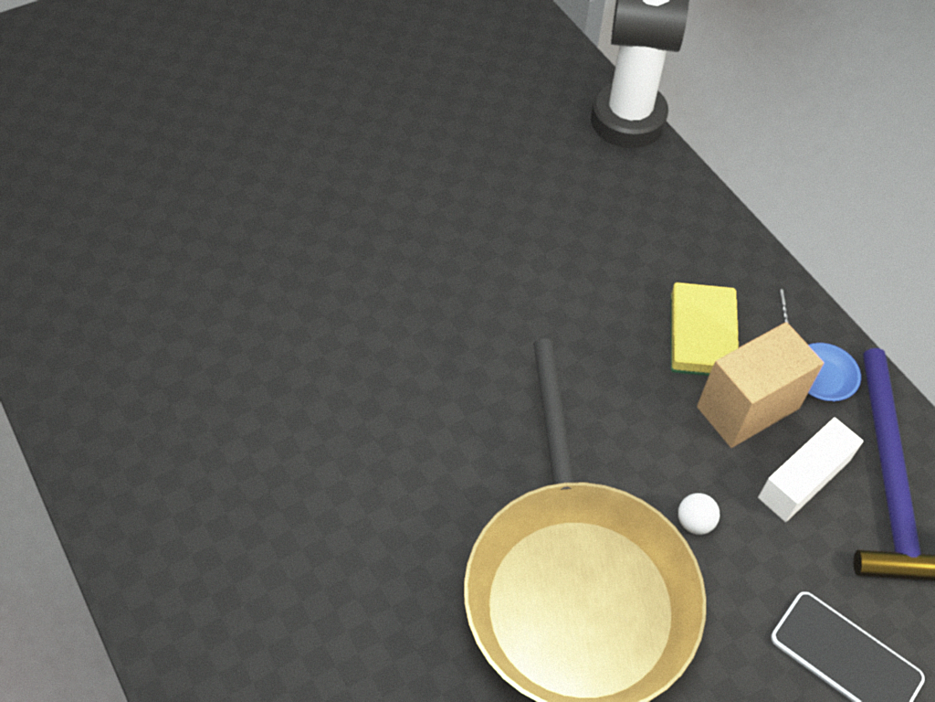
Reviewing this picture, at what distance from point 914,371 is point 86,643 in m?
1.65

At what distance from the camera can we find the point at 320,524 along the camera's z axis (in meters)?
1.18

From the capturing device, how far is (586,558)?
3.829 feet

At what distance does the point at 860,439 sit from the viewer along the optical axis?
1.21 meters

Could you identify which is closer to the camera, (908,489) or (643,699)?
(643,699)

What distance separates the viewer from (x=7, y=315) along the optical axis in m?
1.32

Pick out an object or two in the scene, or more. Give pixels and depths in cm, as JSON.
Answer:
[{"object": "pan", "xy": [583, 584], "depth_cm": 115.1}, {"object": "block", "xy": [810, 469], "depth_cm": 118.4}]

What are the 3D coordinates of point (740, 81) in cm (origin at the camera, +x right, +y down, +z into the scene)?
(66.2, -65.1, 269.2)

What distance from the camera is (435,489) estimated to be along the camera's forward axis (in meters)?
1.21

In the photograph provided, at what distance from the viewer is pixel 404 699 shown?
42.69 inches

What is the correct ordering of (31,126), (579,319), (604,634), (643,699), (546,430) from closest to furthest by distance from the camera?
(643,699), (604,634), (546,430), (579,319), (31,126)

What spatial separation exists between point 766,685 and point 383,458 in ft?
1.51

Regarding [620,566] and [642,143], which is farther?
[642,143]

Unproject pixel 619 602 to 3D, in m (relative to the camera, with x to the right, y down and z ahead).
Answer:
(0.156, 0.258, 1.141)

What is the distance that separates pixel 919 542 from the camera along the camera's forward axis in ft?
3.91

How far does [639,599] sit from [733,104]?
1.78 metres

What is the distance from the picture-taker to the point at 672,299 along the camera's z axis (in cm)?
134.6

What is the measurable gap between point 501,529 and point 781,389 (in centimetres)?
33.4
